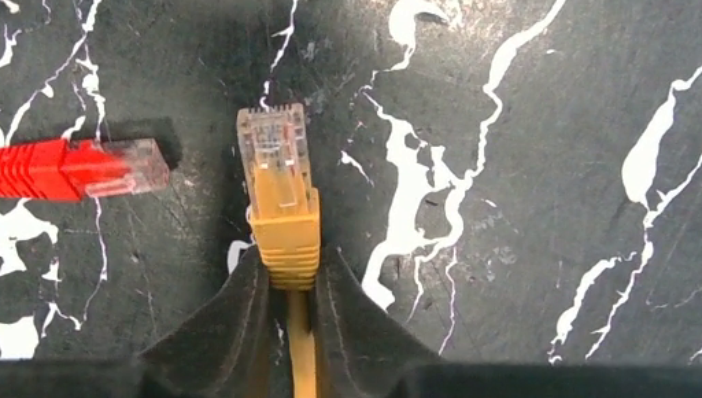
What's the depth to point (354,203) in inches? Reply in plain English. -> The depth of point (354,203) is 5.9 inches.
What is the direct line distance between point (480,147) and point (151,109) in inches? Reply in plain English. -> Point (480,147) and point (151,109) sit about 3.2 inches from each other.
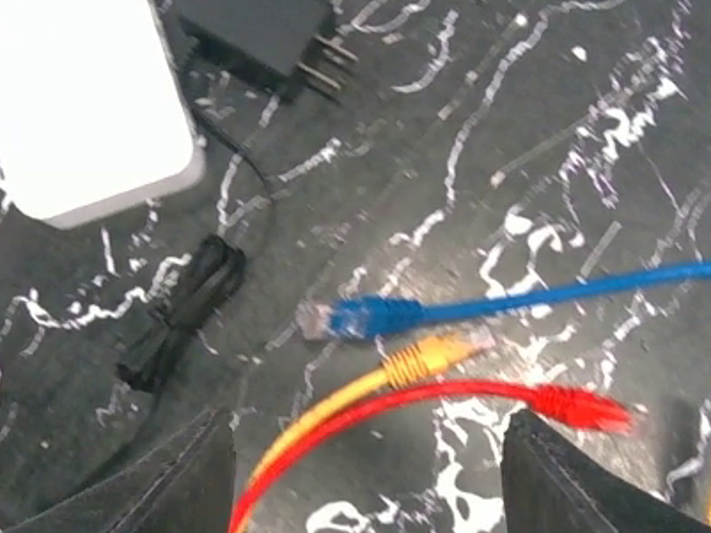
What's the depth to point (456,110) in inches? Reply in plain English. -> The depth of point (456,110) is 12.2 inches.
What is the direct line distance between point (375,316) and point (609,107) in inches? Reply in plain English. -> Point (375,316) and point (609,107) sit about 5.1 inches from each other.
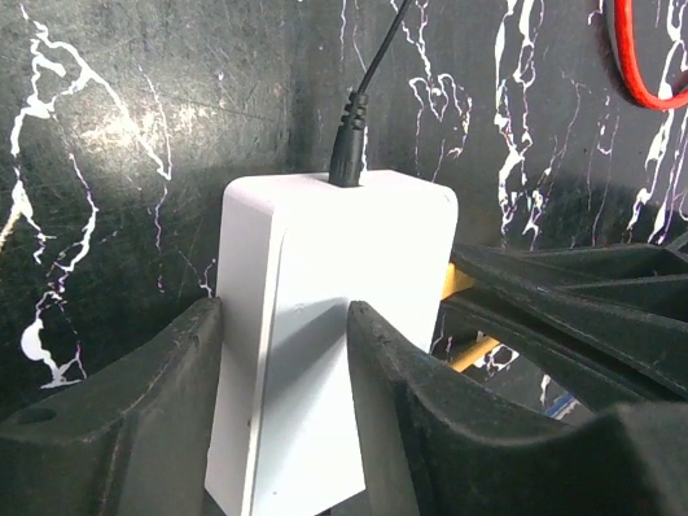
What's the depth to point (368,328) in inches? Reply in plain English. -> The depth of point (368,328) is 4.7 inches.
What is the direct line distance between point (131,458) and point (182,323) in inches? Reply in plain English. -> Point (131,458) and point (182,323) sit about 2.3 inches from each other.
